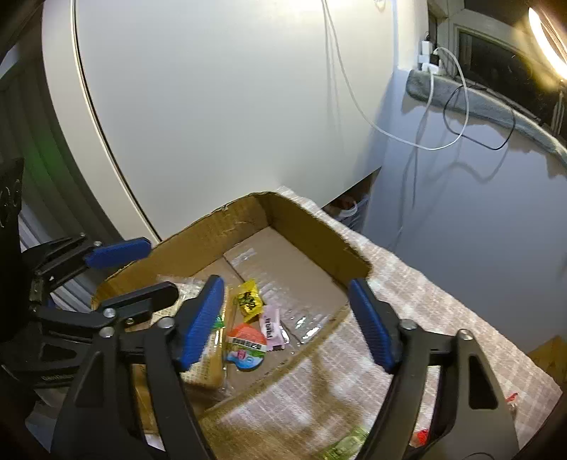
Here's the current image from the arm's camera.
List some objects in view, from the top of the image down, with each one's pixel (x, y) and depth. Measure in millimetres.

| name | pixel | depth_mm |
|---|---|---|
| cardboard box | [312, 260] | 258 |
| yellow candy wrapper | [247, 298] | 218 |
| pink snack packet | [269, 324] | 201 |
| plastic bread package | [205, 380] | 138 |

